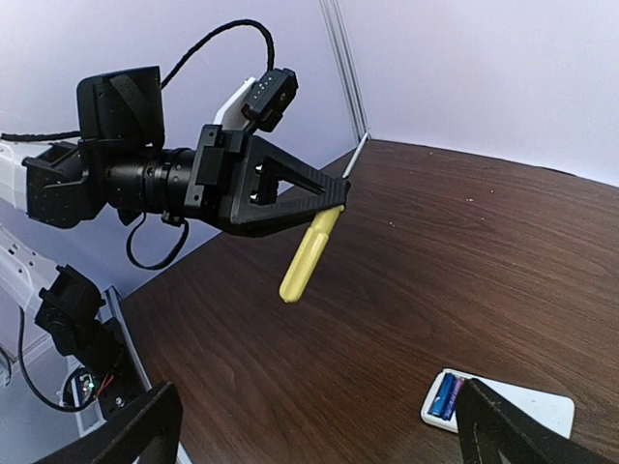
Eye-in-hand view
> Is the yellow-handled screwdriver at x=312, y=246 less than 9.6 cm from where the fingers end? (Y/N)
N
